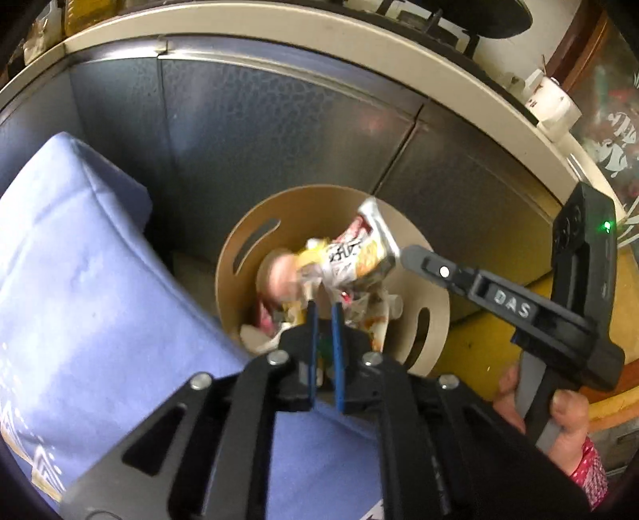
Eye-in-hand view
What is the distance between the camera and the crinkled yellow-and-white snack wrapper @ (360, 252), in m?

0.172 m

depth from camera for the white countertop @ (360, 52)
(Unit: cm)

16.4 cm

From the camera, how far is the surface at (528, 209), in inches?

9.3 in

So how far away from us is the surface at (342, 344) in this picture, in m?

0.084 m

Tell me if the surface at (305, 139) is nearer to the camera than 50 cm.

yes

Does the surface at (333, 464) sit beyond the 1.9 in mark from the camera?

yes

